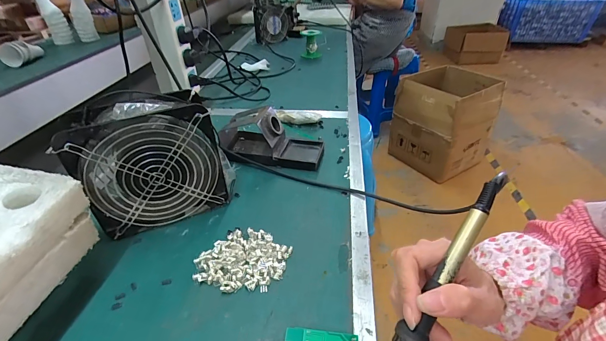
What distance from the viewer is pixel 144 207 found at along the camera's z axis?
0.362 metres

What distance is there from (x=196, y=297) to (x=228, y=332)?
5.3 cm

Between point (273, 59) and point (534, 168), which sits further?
point (534, 168)

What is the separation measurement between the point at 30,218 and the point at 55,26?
134.8cm

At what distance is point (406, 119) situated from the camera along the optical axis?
163.9 centimetres

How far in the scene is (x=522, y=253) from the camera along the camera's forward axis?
11.81 inches

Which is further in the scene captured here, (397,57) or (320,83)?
(397,57)

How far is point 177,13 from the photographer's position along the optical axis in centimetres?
54.8

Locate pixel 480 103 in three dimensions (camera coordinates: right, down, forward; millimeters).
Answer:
(886, -333, 1512)

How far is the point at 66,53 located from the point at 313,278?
1372 millimetres

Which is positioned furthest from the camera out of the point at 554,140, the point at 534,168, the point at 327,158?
the point at 554,140

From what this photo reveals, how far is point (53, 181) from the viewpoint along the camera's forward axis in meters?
0.275

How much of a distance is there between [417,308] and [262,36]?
108.1 centimetres

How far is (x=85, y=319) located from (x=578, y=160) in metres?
2.427

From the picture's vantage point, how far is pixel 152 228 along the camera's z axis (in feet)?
1.253

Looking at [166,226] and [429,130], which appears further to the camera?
[429,130]

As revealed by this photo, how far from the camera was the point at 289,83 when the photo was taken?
30.40 inches

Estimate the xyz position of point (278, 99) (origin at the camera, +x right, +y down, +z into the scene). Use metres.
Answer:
(-0.055, -0.163, 0.699)

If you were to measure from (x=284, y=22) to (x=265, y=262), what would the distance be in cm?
105.8

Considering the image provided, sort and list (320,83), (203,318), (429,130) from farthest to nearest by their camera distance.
(429,130) > (320,83) > (203,318)

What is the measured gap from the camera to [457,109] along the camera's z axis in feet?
4.637

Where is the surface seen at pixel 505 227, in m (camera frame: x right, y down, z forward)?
(0.934, 0.264, 1.403)

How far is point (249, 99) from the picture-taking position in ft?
2.229
